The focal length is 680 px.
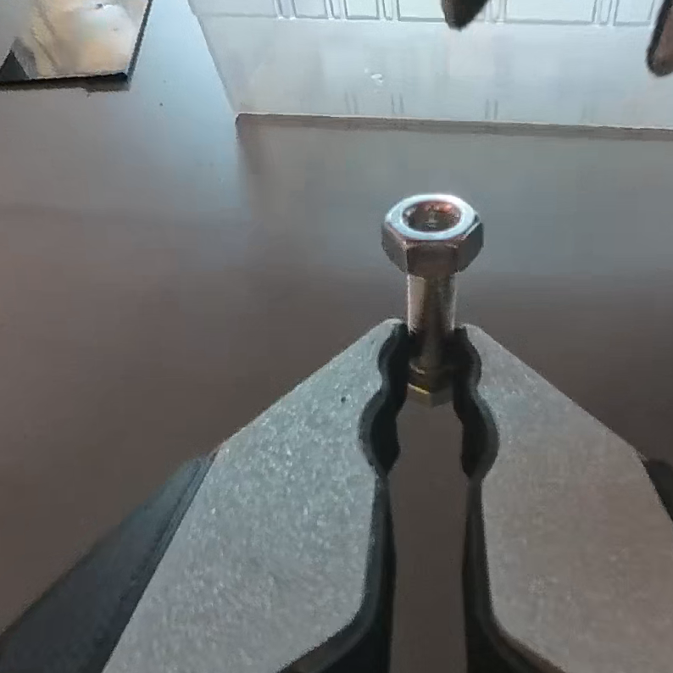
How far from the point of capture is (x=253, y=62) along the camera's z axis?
34.9 centimetres

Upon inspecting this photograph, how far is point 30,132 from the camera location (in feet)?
1.265

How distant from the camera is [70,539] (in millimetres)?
214

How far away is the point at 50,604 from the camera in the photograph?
77mm

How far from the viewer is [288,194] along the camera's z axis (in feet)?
1.058

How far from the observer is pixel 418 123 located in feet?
1.159

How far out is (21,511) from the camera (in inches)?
8.80

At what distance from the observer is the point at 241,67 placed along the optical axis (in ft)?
1.157

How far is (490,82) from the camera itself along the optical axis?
32.5 centimetres
